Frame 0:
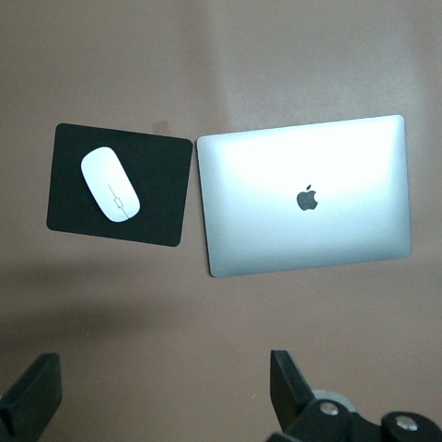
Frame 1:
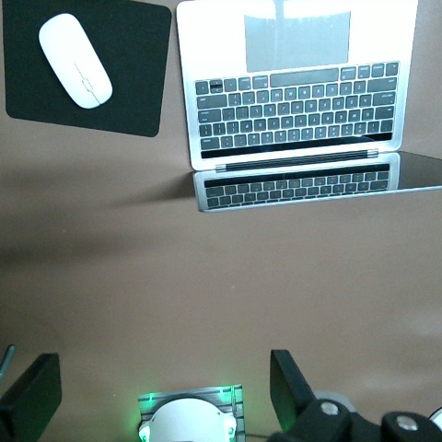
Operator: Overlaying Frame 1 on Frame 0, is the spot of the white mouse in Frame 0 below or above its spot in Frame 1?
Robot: below
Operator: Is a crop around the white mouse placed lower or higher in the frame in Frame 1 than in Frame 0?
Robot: higher
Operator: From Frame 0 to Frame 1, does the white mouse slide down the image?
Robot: no
